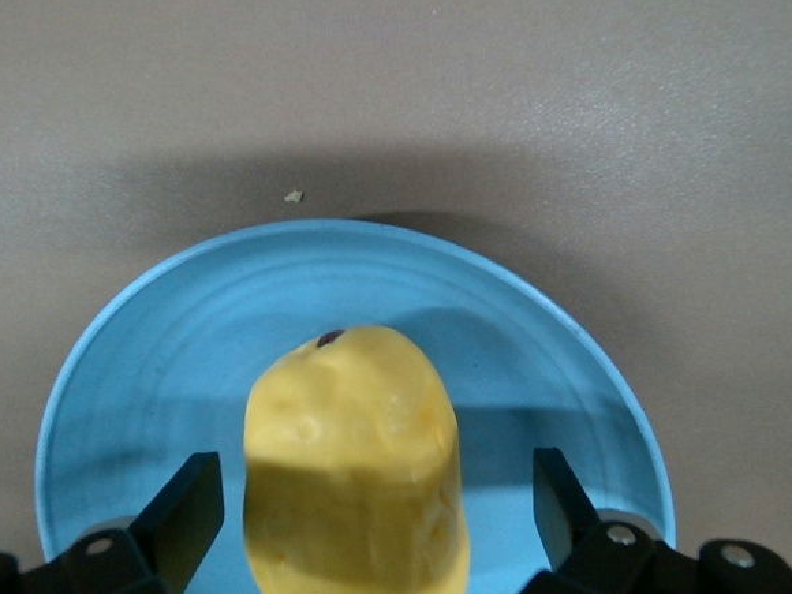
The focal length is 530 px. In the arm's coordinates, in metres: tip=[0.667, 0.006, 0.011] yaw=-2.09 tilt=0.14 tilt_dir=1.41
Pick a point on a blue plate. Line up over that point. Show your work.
Blue plate: pixel (153, 385)
Where the gripper would land: (378, 460)
Offset right in the picture ~ -0.077 m
Offset up in the picture ~ 0.019 m
Picture right, in the arm's axes = (cos(yaw), sin(yaw)) = (cos(-2.09), sin(-2.09)) = (-0.496, -0.868)
Picture up, in the arm's axes = (-sin(yaw), cos(yaw)) = (0.868, -0.496)
Move = offset right * picture right + offset up * picture up = -0.077 * (-0.496, -0.868) + 0.019 * (0.868, -0.496) = (0.055, 0.057) m
Goal = tip + move = (0.667, 0.006) + (0.055, 0.057) = (0.722, 0.063) m
Length of the move = sqrt(0.055**2 + 0.057**2) = 0.079 m
Lined up already (within 0.02 m)? 0.079 >= 0.02, so no
